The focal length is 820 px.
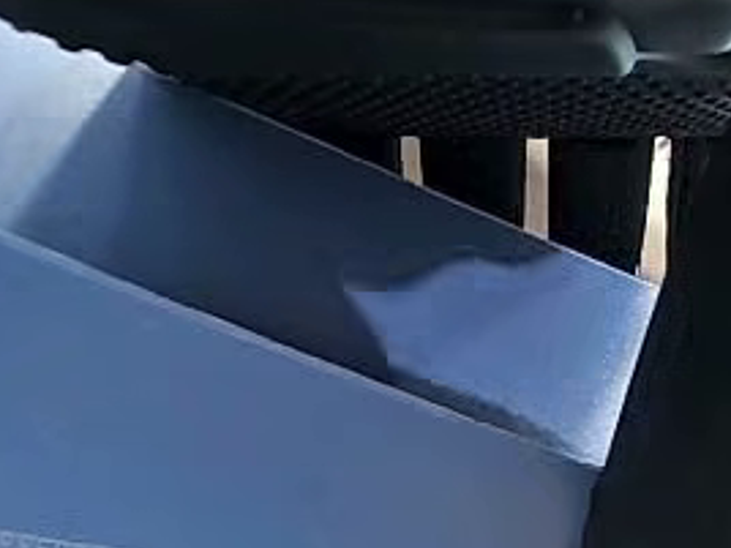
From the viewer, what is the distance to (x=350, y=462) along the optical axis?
86 mm

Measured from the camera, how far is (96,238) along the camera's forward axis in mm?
80

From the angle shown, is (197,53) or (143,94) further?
(143,94)

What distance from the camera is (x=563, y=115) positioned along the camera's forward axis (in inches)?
3.19

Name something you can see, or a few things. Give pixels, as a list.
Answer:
- folder (55,492)

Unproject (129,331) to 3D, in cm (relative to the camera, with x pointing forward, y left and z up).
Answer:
(7.9, 2.0, -0.5)

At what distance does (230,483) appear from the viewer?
8.9 cm

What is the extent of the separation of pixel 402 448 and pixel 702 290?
0.120 ft

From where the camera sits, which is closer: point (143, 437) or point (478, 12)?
point (478, 12)

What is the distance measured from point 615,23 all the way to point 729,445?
33mm

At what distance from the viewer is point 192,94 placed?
9.3 centimetres

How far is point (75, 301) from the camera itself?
0.078m

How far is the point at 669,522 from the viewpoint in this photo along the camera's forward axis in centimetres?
6.7

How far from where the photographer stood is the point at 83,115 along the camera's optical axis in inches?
3.46

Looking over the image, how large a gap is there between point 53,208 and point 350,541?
45mm

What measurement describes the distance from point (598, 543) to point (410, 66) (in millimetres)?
51

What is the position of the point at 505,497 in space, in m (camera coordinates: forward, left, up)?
(0.089, -0.015, -0.024)
